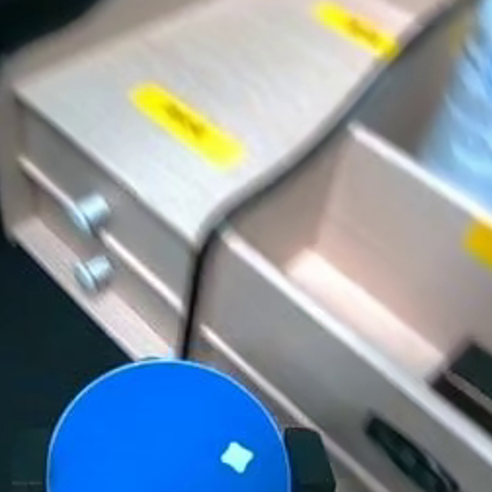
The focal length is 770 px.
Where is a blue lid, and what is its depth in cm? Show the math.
Position in the image: (168, 475)
Opposite edges: (47, 479), (289, 479)
Apparent size = 289 - 47 = 242 px
Real size: about 4.6 cm
Depth = focal length * real size / apparent size = 770 * 4.6 / 242 = 14.6 cm
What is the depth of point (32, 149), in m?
0.312
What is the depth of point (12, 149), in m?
0.314
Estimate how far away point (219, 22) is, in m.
0.332
